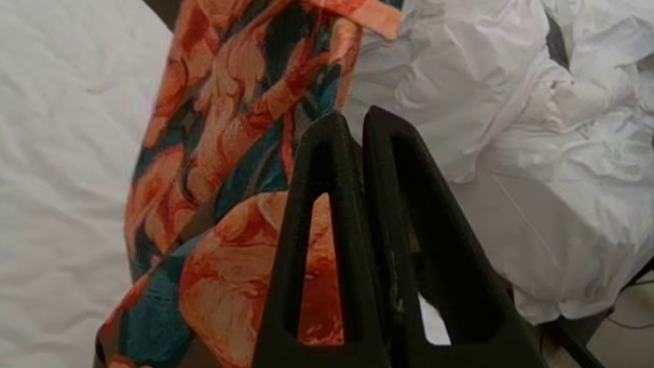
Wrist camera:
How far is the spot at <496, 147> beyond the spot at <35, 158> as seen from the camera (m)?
0.48
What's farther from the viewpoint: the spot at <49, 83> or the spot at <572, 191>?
spot at <572, 191>
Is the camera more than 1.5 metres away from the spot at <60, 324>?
no
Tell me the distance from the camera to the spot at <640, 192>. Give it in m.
1.33
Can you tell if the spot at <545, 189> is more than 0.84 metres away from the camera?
yes
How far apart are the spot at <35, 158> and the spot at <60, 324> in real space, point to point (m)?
0.22
